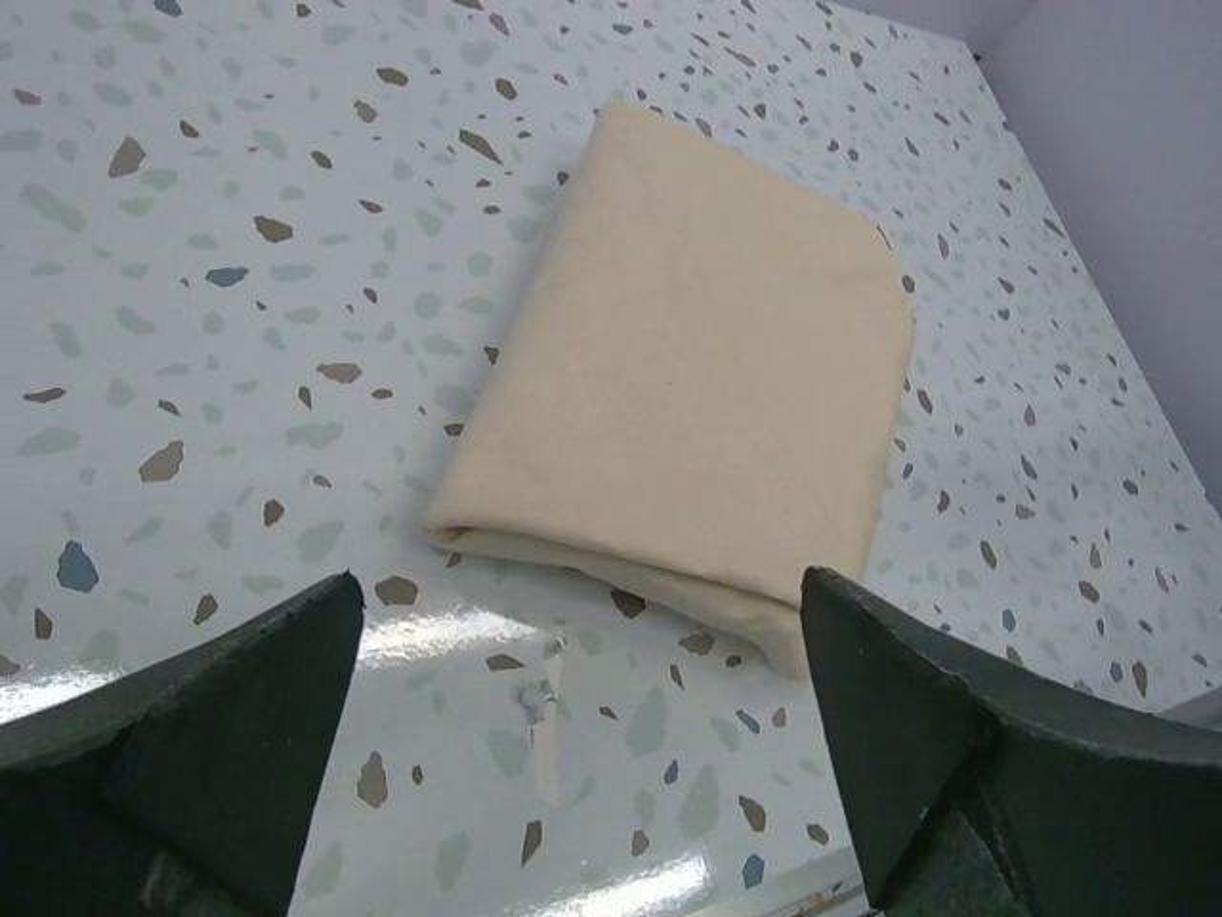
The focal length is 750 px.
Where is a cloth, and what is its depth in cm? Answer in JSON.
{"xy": [676, 438], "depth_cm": 35.8}
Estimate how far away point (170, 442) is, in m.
0.323
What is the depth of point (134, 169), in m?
0.366
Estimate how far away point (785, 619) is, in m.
0.349
